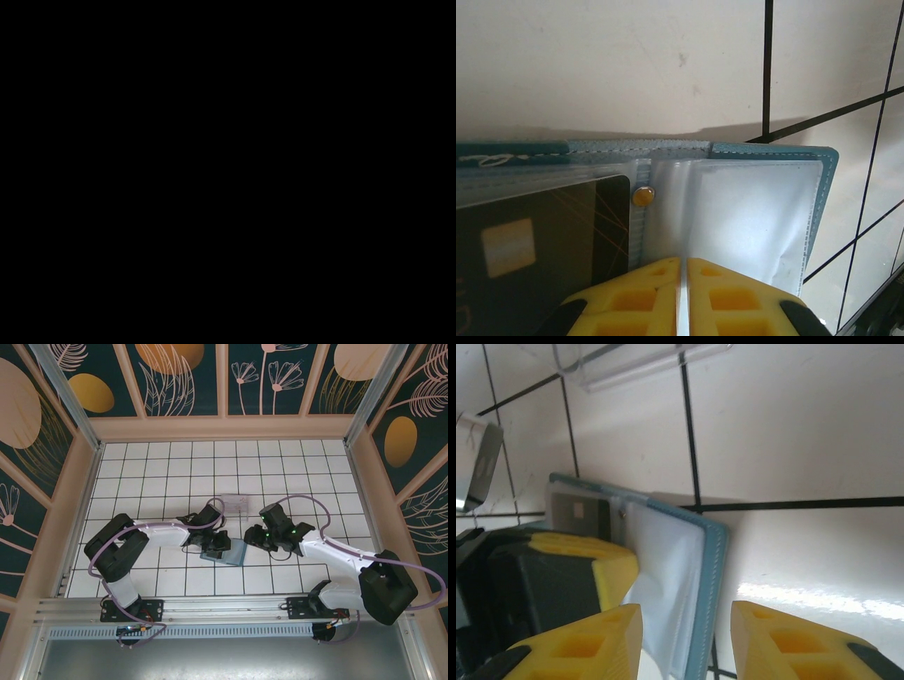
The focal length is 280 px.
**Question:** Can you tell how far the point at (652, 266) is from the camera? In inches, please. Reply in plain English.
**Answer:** About 3.2 inches from the camera.

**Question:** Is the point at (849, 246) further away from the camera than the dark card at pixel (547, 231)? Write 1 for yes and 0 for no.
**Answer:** 1

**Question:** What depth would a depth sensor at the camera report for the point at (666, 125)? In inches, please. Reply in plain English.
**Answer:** The camera is 3.2 inches from the point at (666, 125).

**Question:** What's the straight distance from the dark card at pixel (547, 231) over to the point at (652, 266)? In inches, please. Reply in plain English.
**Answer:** Roughly 1.3 inches in a straight line.

